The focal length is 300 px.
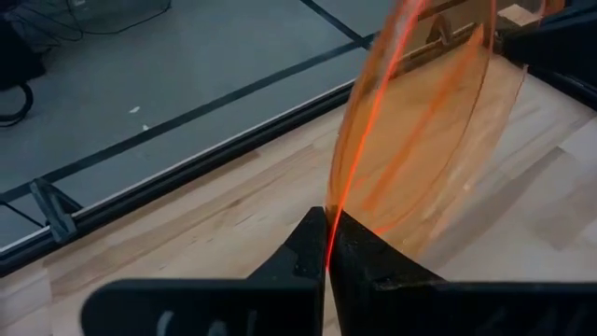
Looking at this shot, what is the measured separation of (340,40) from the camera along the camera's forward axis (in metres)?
2.088

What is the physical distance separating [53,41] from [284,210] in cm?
248.9

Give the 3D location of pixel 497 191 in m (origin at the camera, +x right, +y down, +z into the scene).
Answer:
(0.265, 0.028, 0.403)

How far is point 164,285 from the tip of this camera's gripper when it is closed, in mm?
79

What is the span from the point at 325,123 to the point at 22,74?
7.169 feet

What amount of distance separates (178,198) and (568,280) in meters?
0.479

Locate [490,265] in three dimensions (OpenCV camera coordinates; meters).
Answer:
(0.221, 0.110, 0.348)

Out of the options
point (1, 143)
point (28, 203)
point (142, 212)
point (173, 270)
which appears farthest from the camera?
point (1, 143)

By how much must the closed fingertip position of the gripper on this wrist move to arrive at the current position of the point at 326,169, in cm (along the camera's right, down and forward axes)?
(2.6, -2.2, 31.9)

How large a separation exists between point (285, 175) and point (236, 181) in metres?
0.069

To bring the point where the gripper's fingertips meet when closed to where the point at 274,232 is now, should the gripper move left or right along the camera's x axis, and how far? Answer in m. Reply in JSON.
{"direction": "left", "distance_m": 0.042}

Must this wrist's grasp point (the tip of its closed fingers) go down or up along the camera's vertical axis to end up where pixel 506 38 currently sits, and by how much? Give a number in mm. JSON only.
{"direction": "up", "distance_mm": 90}

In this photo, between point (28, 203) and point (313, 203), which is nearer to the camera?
point (313, 203)

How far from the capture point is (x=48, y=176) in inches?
56.63

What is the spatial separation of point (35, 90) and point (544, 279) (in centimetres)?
243.8

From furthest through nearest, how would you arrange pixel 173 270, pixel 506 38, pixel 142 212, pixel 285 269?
pixel 142 212, pixel 173 270, pixel 506 38, pixel 285 269

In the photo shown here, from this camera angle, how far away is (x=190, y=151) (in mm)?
1513

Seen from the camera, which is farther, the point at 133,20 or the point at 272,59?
the point at 133,20

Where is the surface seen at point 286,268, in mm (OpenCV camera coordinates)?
(-3, 20, 63)

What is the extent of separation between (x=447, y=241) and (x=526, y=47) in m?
0.266

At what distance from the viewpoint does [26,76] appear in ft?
5.881

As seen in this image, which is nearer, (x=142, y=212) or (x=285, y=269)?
(x=285, y=269)

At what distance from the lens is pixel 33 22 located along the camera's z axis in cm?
207.4

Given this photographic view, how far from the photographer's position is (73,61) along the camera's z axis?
194.2 centimetres

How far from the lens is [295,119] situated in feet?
1.532

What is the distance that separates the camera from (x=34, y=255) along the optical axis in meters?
0.355

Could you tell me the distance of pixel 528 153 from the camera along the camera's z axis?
439 mm
